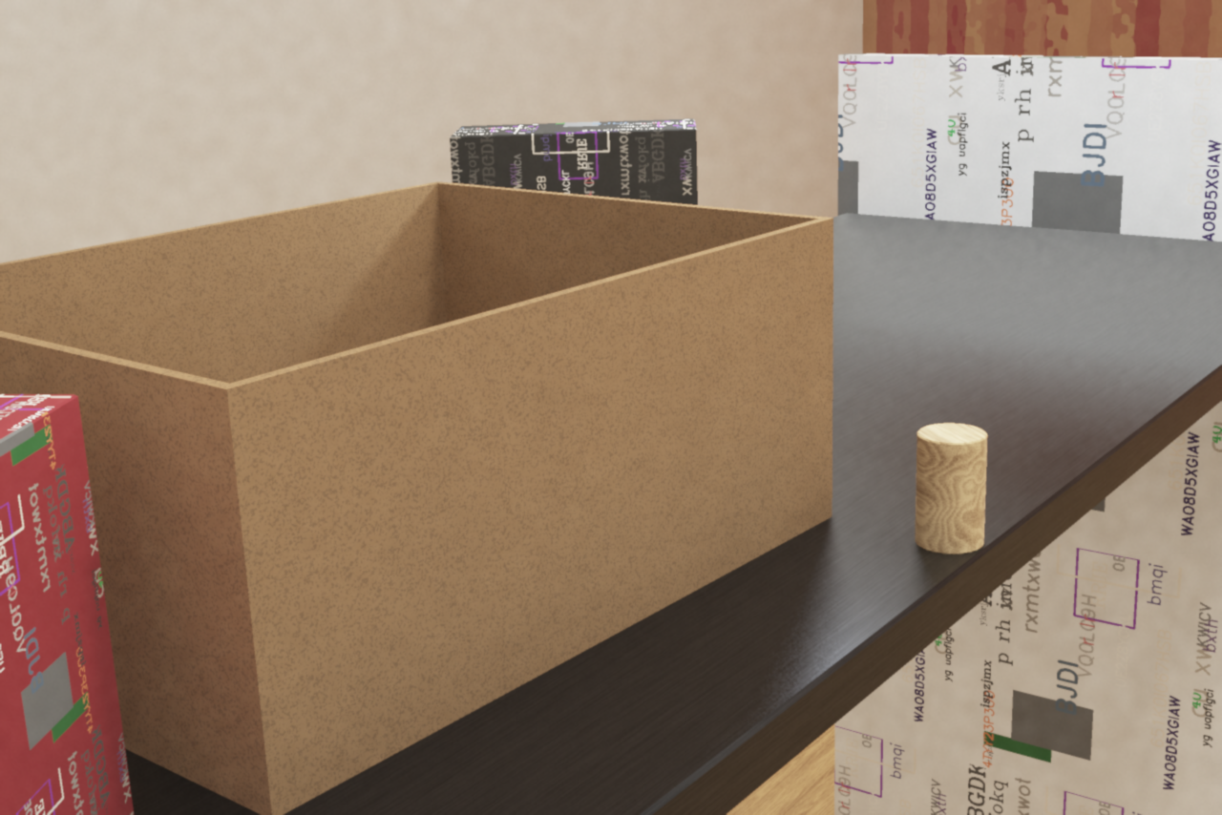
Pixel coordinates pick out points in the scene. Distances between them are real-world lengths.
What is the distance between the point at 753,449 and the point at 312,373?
0.303 metres

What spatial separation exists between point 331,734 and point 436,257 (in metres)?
0.474

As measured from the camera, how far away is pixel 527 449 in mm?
685

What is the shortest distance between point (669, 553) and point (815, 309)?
0.164 meters

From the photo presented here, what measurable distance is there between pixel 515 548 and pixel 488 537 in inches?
0.74

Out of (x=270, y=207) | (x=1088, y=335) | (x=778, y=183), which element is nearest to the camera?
(x=1088, y=335)

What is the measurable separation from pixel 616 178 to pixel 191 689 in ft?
1.726

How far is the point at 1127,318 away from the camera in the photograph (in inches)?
52.21

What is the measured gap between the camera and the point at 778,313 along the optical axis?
2.699ft

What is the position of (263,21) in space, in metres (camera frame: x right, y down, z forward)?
(-0.907, -1.009, 4.156)

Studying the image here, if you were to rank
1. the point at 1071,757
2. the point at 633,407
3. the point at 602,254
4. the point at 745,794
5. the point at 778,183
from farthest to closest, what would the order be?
the point at 778,183 > the point at 1071,757 > the point at 602,254 > the point at 633,407 > the point at 745,794

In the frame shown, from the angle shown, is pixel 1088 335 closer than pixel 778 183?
Yes

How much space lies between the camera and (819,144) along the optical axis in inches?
208.60

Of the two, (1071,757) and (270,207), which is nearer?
(1071,757)

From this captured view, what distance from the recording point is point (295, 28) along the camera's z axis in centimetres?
420.7

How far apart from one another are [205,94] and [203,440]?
12.282 ft

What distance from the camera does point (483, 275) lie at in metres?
1.021

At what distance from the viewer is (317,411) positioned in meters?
0.590

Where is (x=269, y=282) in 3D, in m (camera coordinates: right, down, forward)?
(-0.201, -0.074, 0.934)

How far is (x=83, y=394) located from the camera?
61.7cm

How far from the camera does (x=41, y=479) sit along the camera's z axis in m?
0.529

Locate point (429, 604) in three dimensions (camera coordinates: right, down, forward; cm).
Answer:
(-7.5, 8.1, 65.2)

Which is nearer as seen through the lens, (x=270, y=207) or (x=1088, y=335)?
(x=1088, y=335)
